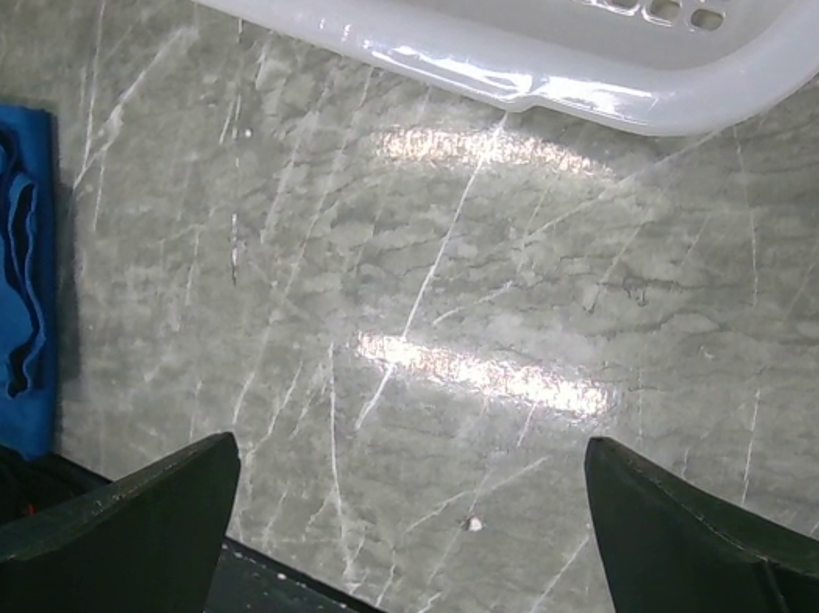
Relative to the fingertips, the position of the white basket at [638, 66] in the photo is higher.
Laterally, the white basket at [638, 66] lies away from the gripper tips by 2.1 inches to the right.
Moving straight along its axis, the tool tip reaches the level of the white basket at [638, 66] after 2.5 inches.
